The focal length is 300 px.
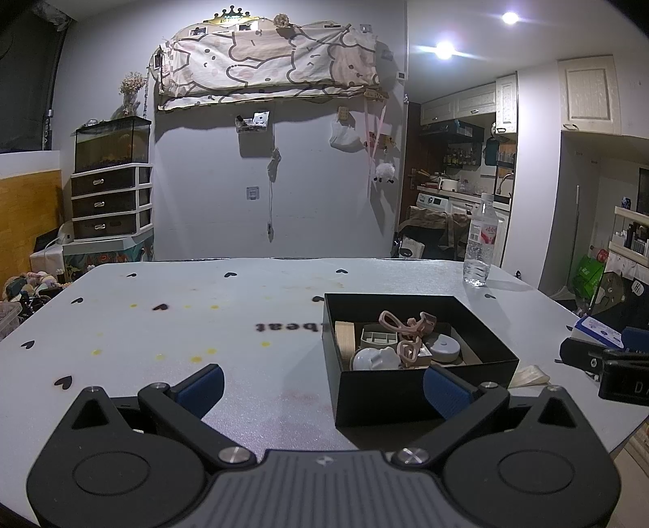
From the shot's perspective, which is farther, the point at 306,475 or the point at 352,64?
the point at 352,64

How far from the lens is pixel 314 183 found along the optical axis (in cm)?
125.5

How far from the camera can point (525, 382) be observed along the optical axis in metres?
0.33

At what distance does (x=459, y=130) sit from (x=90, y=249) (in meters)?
3.15

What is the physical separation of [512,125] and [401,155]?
4.076 ft

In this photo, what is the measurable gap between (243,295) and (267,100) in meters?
0.95

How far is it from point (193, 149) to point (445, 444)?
1370 mm

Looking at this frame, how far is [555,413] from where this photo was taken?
7.0 cm

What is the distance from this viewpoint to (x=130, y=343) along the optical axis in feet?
1.22

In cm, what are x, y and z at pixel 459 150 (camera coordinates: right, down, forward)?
(156.3, -167.7, 295.5)

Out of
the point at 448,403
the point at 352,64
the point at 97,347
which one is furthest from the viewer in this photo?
the point at 352,64

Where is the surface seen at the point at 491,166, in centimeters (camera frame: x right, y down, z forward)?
(169.4, -131.4, 252.0)

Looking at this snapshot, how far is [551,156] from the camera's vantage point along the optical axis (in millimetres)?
1337

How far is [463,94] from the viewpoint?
2.19 meters

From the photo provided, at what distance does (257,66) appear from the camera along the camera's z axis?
97.2 centimetres

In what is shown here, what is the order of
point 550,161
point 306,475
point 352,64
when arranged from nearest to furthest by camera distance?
point 306,475 → point 352,64 → point 550,161

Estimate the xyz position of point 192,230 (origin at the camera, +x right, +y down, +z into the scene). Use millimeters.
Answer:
(-587, -296, 1245)

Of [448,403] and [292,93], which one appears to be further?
[292,93]

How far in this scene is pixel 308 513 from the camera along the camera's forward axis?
0.04 metres

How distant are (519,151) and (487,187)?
102.1 cm

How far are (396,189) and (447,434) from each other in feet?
4.55

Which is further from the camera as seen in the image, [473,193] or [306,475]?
[473,193]

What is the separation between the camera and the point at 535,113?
1.37 m
